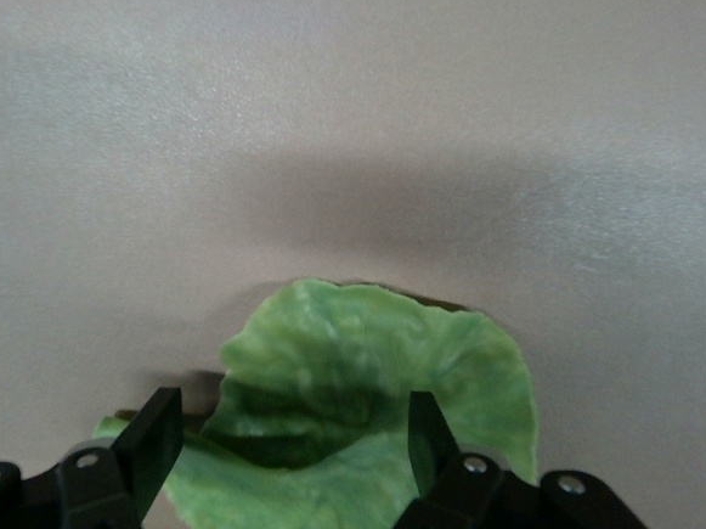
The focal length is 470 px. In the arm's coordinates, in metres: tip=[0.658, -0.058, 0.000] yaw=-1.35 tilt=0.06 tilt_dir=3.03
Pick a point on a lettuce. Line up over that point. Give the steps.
Lettuce: pixel (357, 407)
Going straight down, the gripper lands at: (295, 420)
Offset right in the picture ≈ 0.022 m
Offset up in the picture ≈ 0.007 m
Picture right, in the arm's axes = (cos(yaw), sin(yaw)) = (cos(-1.35), sin(-1.35)) = (0.219, -0.976)
Picture up, in the arm's axes = (-sin(yaw), cos(yaw)) = (0.976, 0.219)
Move = offset right × picture right + offset up × picture up = 0.022 × (0.219, -0.976) + 0.007 × (0.976, 0.219) = (0.012, -0.020) m
Target = tip + move = (0.658, -0.058) + (0.012, -0.020) = (0.670, -0.078) m
Distance to move = √(0.012² + (-0.020)²) = 0.023 m
Lined up before moving (within 0.02 m)? 0.023 ≥ 0.02, so no
